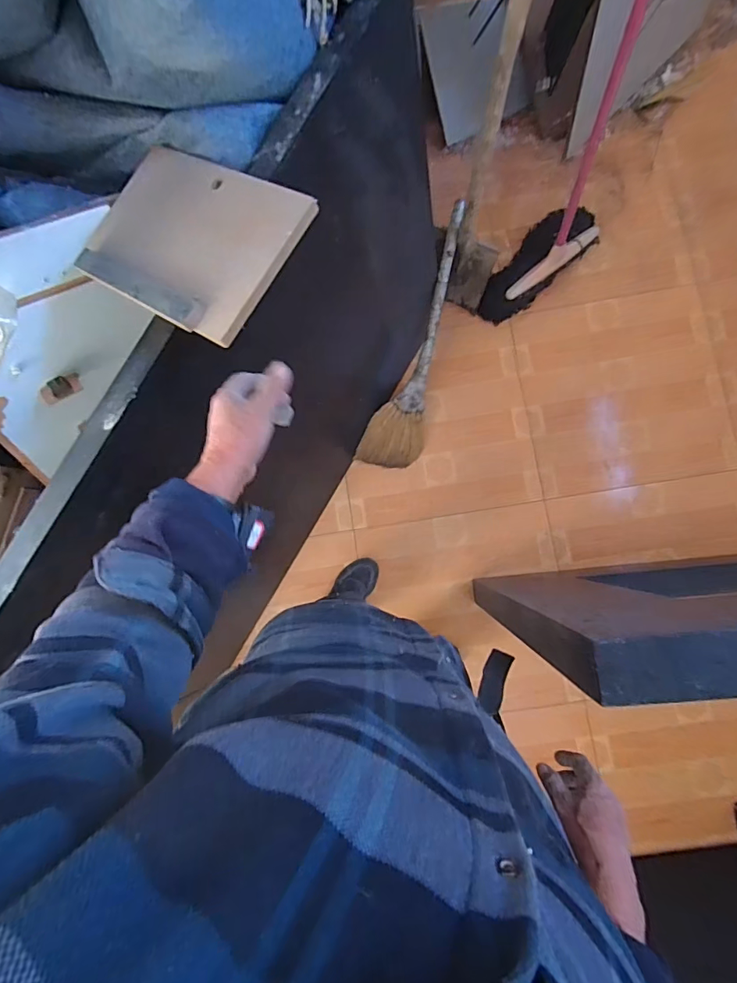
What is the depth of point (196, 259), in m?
0.60
